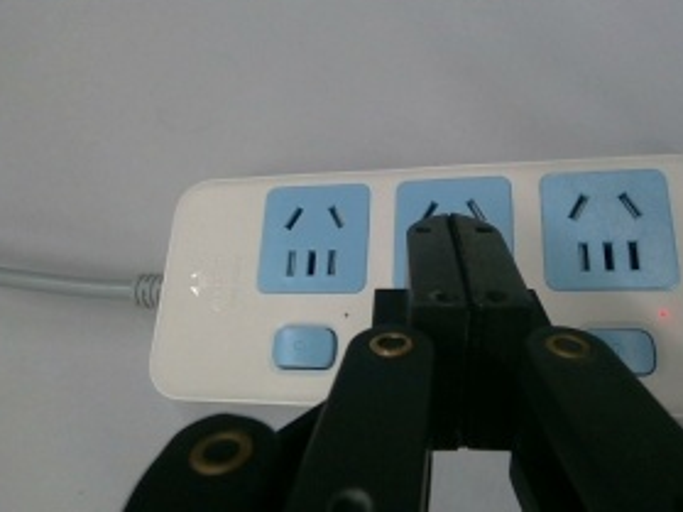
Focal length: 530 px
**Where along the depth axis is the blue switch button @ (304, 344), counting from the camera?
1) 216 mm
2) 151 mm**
2)

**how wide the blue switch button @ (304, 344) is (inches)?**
0.5 in.

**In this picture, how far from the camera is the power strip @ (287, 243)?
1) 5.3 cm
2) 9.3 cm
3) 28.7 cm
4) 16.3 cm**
4)

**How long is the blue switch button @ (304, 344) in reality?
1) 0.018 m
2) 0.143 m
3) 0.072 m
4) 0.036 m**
1)

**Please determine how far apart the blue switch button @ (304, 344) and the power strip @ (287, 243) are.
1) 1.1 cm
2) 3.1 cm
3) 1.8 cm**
2)

